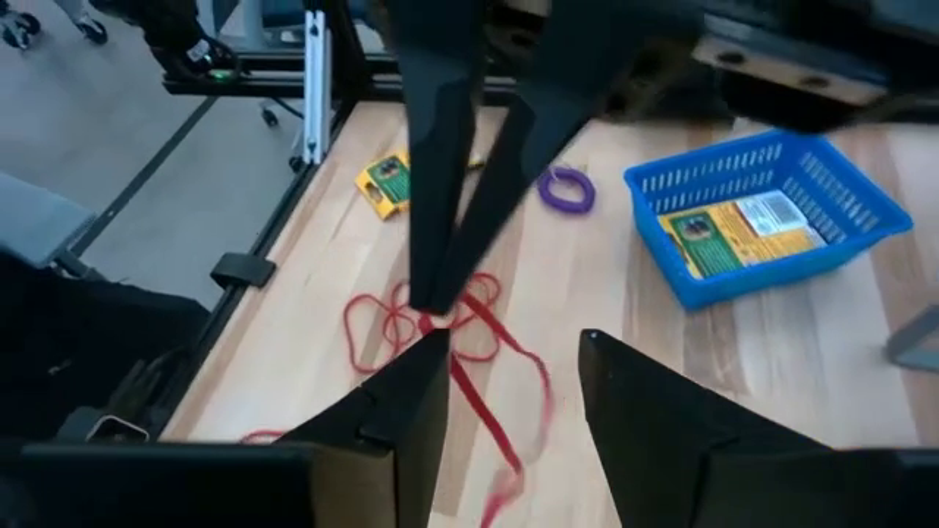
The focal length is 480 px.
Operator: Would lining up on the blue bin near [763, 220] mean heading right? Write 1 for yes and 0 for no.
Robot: 1
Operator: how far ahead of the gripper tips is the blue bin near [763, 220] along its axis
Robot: It's 10.4in.
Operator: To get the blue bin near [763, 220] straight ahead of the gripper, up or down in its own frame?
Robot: Go down.
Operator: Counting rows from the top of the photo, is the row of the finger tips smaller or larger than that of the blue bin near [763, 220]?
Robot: The row number is larger for the finger tips.
